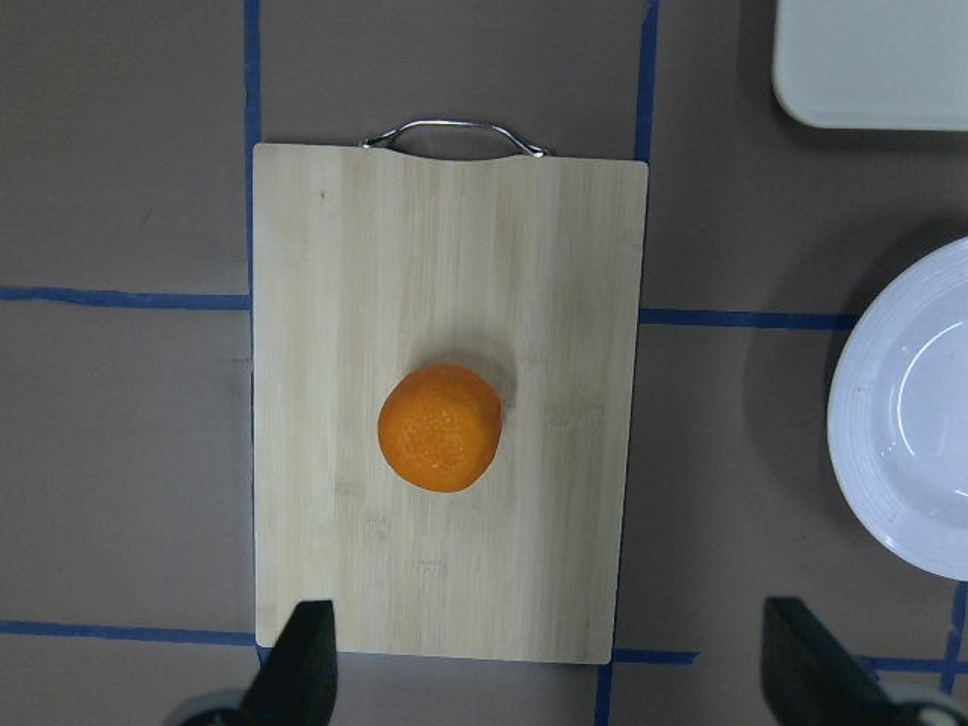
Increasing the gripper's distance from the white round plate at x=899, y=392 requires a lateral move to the left.
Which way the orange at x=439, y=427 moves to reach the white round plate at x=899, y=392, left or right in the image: right.
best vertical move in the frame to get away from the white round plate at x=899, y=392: down
